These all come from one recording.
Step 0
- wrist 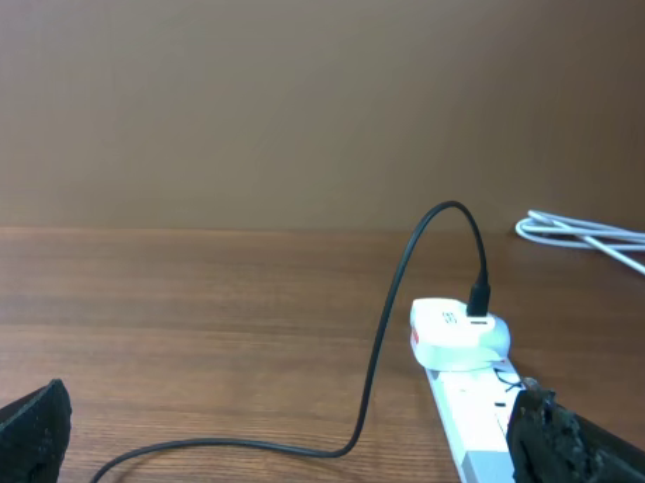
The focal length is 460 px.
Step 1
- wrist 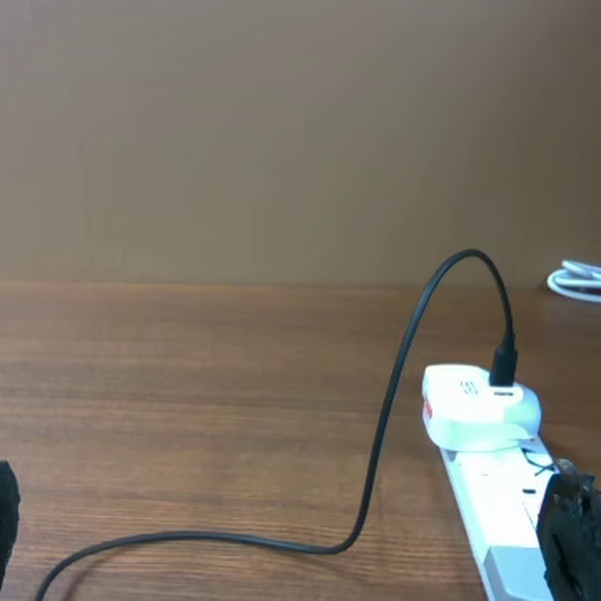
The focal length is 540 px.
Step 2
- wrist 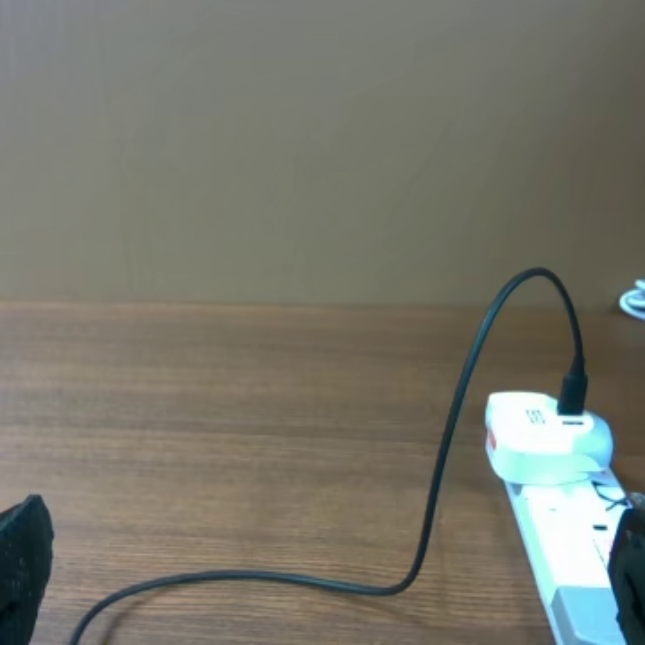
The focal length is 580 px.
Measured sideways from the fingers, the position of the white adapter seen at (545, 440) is 0.123 meters right.
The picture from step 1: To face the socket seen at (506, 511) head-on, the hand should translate 0.126 meters right and 0.162 meters down.
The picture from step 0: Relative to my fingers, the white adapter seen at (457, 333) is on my right.
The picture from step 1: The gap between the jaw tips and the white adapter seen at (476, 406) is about 0.276 meters.
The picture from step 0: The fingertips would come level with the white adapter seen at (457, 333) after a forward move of 0.210 meters.
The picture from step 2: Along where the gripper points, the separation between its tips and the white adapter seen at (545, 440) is 0.209 meters.
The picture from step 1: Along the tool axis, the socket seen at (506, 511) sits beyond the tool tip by 0.154 meters.
